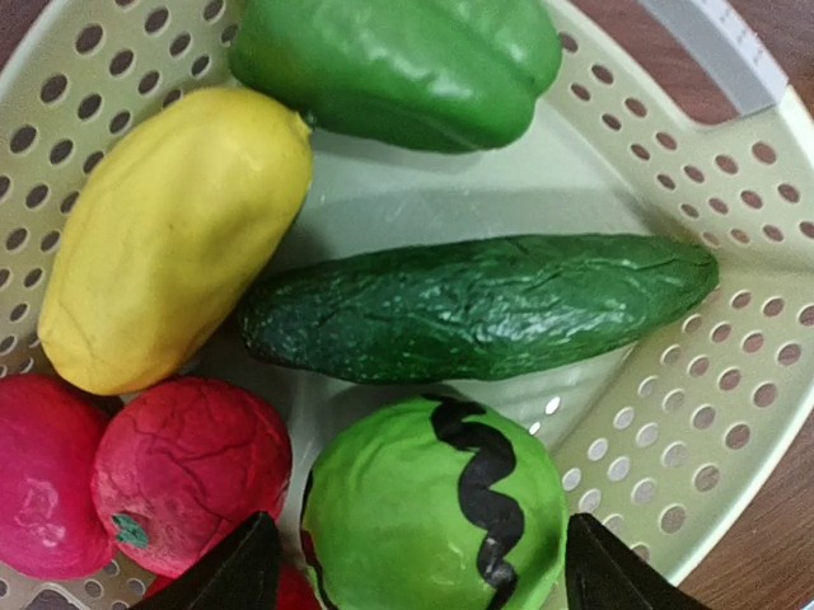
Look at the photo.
Imagine showing someone this image flipped left-to-right; which object would they see farther left, the green pepper at (420, 75) or the grey handle?
A: the green pepper
B: the grey handle
Answer: B
Slicing the image top to bottom at a point between the grey handle and the red fruit at (193, 458), would the grey handle be in the right or left half?
A: left
B: right
Answer: B
Which way should the wrist shift in the image, right or left, to go from hovering above the dark green cucumber to hovering above the red fruit at (193, 458)?
A: right
B: left
Answer: B
